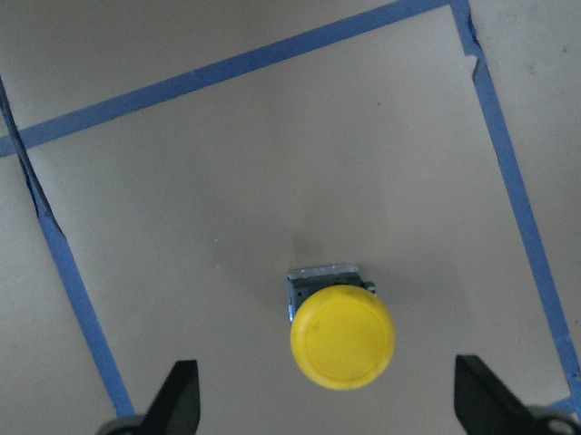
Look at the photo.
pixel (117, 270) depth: 224 millimetres
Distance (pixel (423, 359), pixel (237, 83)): 181 millimetres
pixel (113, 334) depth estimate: 225 millimetres
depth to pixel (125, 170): 221 millimetres
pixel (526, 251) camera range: 234 millimetres
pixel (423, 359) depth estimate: 234 millimetres
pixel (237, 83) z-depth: 221 millimetres
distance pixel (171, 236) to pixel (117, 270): 34 millimetres
